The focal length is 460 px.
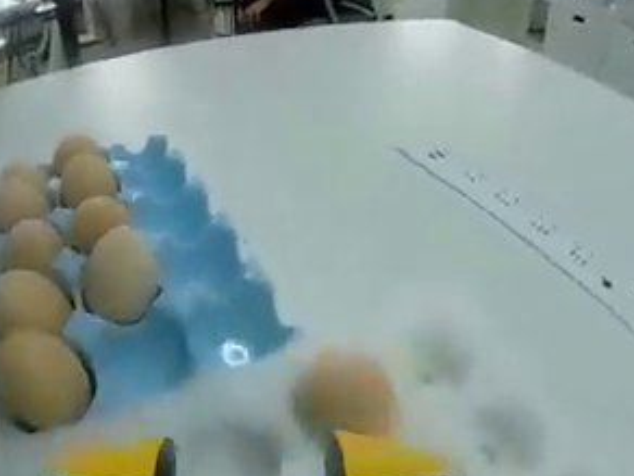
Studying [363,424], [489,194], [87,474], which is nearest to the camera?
[87,474]

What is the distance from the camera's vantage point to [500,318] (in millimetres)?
269

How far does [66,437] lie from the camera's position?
153 mm

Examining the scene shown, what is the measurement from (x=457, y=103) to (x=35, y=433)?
1.816ft

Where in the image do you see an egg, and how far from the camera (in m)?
(344, 392), 0.170 m

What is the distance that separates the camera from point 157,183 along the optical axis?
1.033 feet

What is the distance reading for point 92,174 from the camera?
27.2 cm

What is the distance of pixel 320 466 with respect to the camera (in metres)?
0.160

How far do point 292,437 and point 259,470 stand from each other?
1.9 centimetres

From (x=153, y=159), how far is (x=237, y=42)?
0.459 metres

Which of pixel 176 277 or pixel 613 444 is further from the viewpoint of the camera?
pixel 176 277

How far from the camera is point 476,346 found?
21.3 cm

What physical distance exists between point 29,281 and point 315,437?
0.153 meters

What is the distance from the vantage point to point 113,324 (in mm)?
201

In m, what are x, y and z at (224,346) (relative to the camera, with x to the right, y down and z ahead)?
(-0.042, 0.051, 0.206)

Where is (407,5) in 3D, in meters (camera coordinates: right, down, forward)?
(0.718, -1.698, 3.043)

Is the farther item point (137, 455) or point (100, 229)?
point (100, 229)

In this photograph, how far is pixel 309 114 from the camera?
1.585 ft
